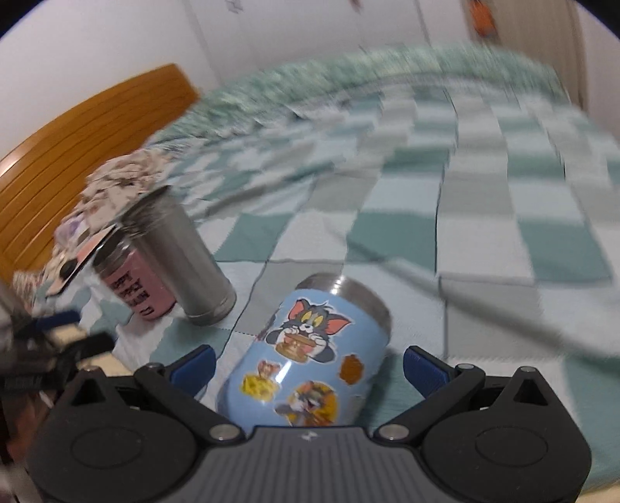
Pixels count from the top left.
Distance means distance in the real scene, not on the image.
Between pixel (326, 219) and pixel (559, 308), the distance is 28.9 cm.
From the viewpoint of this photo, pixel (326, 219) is 37.0 cm away.
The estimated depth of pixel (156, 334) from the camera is 31.3 cm.
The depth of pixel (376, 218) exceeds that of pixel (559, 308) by 16.8 cm.
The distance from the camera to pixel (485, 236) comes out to 26.4 cm.
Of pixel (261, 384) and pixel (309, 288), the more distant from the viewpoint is pixel (309, 288).
